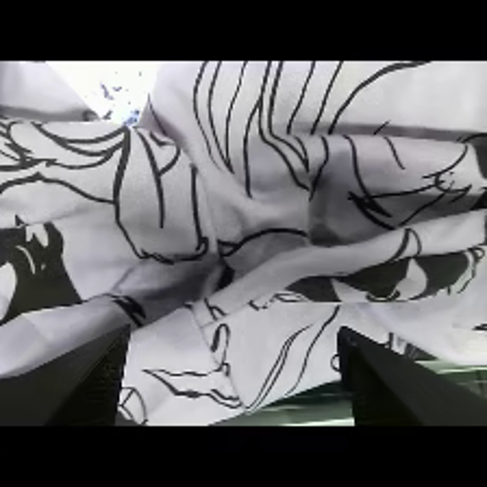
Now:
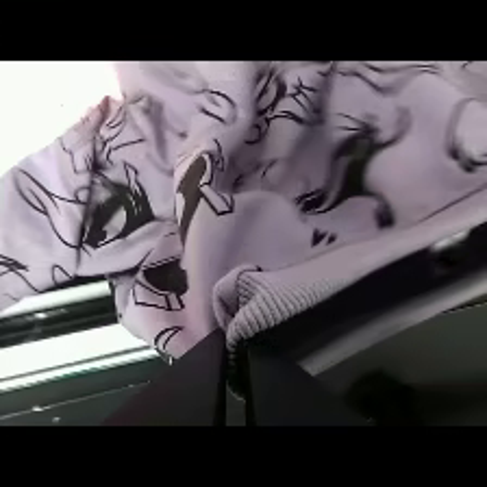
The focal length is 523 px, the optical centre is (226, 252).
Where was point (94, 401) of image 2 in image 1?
out of view
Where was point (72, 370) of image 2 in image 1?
out of view
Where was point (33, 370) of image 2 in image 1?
out of view
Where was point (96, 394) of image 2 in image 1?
out of view
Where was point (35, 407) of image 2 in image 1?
out of view
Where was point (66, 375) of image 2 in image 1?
out of view
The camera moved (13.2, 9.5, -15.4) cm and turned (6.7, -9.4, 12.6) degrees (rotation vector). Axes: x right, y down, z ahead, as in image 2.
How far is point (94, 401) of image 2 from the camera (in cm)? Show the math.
Match in image 1: out of view, so can't triangulate
Estimated depth ≈ 46.4 cm
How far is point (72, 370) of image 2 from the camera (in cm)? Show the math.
Match in image 1: out of view, so can't triangulate
Estimated depth ≈ 46.2 cm
